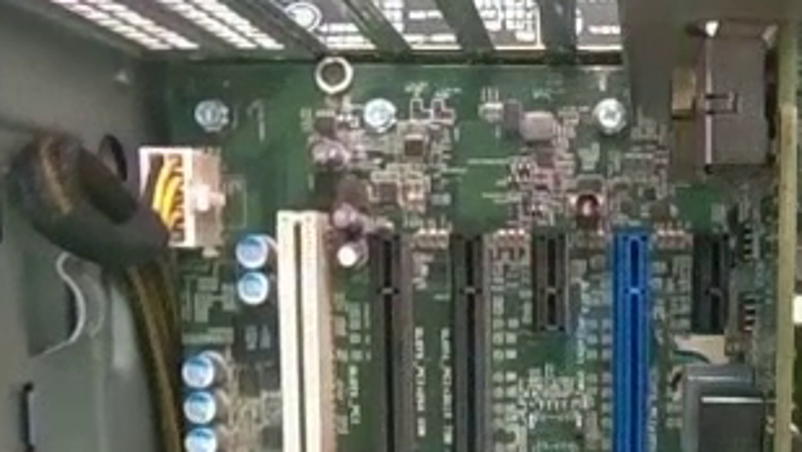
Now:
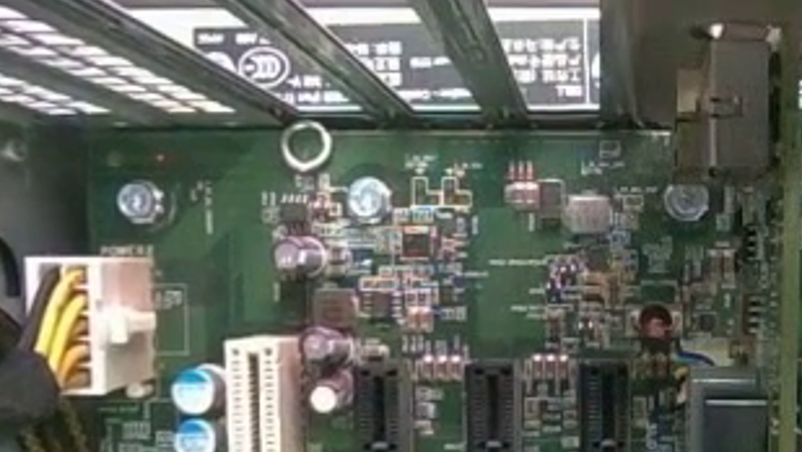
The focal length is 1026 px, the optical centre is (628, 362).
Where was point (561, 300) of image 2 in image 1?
[519, 189]
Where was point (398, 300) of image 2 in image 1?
[400, 188]
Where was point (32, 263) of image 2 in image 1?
[144, 152]
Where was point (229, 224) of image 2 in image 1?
[277, 132]
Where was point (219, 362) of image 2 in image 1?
[270, 231]
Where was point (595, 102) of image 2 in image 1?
[543, 44]
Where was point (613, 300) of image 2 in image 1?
[557, 189]
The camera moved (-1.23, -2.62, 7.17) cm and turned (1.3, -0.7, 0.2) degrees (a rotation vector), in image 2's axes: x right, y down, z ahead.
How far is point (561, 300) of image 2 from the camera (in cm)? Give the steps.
In image 1: (519, 189)
Lens distortion: small
Corrected for the turn = (519, 189) rotated by (-1.3, 0.7, -0.2) degrees = (531, 213)
Parallax in y = 213 - 300 = -87 px
Pixels from centre = 213 - 362 = -149 px
Depth = (focal length * move down - pixels from centre * move ahead) / parallax = (1026 * (-2.62) - (-149) * 7.17) / (-87) = (-2688.12 - (-1068.33)) / (-87) = -1619.79 / (-87) = 18.6 cm
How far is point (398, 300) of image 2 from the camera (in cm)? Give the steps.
In image 1: (400, 188)
Lens distortion: small
Corrected for the turn = (400, 188) rotated by (-1.3, 0.7, -0.2) degrees = (413, 213)
Parallax in y = 213 - 300 = -87 px
Pixels from centre = 213 - 362 = -149 px
Depth = (focal length * move down - pixels from centre * move ahead) / parallax = (1026 * (-2.62) - (-149) * 7.17) / (-87) = (-2688.12 - (-1068.33)) / (-87) = -1619.79 / (-87) = 18.6 cm
